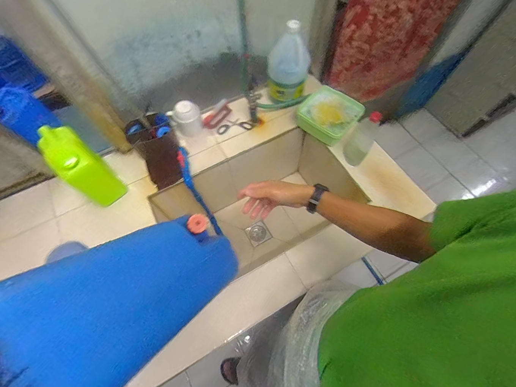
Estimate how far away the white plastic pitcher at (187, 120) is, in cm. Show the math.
Edge pixels: (177, 102), (199, 133)
Real size ≈ 14.2 cm
Size in the image = √((199 − 177)² + (133 − 102)²) = 38 px
Focal length ≈ 240 px
Distance from the camera = focal length × real size ÷ size in the image = 240 × 14.2 ÷ 38 = 89.7 cm
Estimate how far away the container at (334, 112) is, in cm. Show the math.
Edge pixels: (304, 99), (349, 130)
Real size ≈ 20.7 cm
Size in the image = √((349 − 304)² + (130 − 99)²) = 55 px
Distance from the camera = focal length × real size ÷ size in the image = 240 × 20.7 ÷ 55 = 90.3 cm
